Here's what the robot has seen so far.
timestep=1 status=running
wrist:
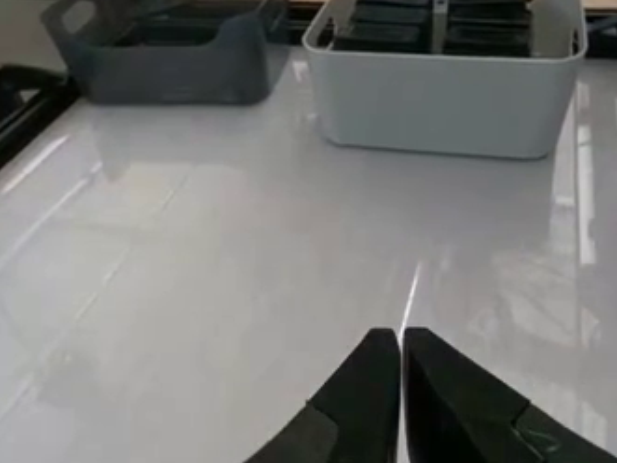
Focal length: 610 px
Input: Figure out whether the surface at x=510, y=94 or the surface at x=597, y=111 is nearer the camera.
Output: surface at x=510, y=94
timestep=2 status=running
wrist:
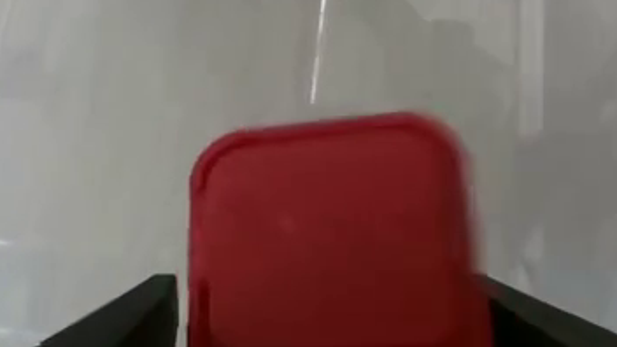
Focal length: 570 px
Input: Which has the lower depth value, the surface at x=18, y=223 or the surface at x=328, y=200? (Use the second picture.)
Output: surface at x=328, y=200
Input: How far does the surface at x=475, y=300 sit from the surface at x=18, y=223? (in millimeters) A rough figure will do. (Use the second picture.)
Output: 163
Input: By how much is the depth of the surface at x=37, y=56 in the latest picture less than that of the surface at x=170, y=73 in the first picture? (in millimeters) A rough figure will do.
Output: 315
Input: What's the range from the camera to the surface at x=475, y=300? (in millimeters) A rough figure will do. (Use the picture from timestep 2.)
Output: 82
